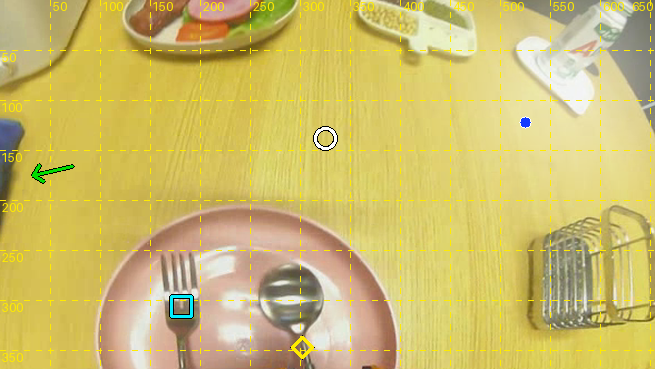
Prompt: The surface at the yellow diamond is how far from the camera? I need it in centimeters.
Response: 23.0 centimeters or so.

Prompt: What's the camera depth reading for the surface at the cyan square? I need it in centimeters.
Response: 22.7 centimeters from the camera.

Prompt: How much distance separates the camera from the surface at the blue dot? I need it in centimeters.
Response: That's 40.5 centimeters.

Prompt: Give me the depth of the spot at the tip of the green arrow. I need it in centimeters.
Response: Approximately 26.1 centimeters.

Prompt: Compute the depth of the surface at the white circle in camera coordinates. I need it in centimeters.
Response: Close to 33.3 centimeters.

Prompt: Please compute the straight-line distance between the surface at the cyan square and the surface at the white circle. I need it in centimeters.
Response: Roughly 20.5 centimeters.

